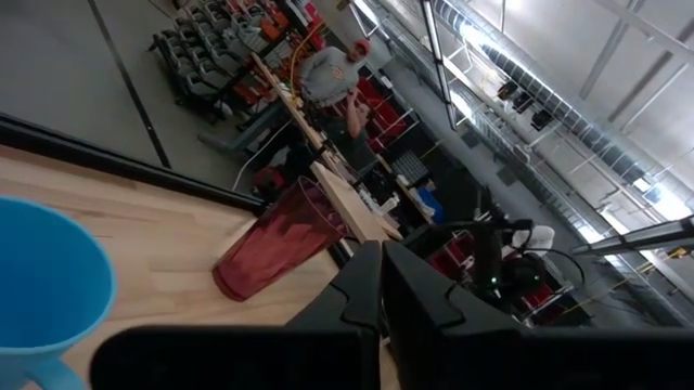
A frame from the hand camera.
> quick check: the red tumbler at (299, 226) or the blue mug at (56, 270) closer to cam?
blue mug
